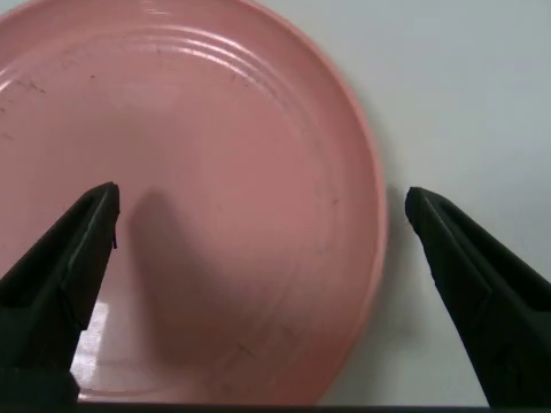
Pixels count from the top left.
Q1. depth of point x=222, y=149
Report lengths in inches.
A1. Its depth is about 6.0 in.

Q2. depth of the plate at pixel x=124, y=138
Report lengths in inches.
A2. Its depth is about 6.0 in.

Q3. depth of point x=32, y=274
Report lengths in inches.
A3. Its depth is about 3.0 in.

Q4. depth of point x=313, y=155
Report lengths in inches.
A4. Its depth is about 5.7 in.

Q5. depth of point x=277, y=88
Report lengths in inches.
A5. Its depth is about 5.9 in.

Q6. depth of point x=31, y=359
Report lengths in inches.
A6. Its depth is about 2.5 in.

